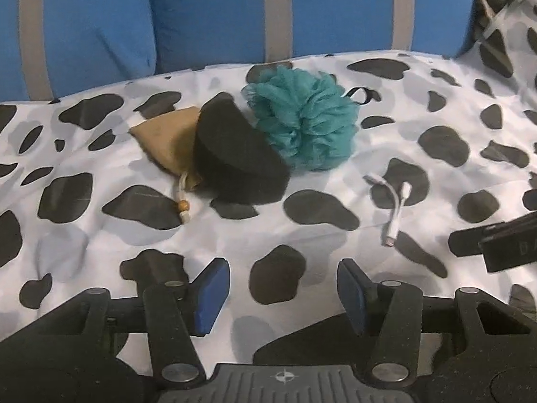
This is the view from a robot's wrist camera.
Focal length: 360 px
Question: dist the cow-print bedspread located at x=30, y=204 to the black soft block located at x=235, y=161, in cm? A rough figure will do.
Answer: It's about 24 centimeters.

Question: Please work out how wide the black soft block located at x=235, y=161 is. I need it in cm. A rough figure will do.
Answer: It's about 8 centimeters across.

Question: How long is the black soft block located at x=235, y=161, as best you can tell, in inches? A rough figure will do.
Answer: I'd put the black soft block located at x=235, y=161 at 4 inches.

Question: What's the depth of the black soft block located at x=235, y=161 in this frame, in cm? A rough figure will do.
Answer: Depth: 33 centimeters.

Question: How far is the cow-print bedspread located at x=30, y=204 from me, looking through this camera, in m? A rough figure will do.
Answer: Depth: 0.32 meters.

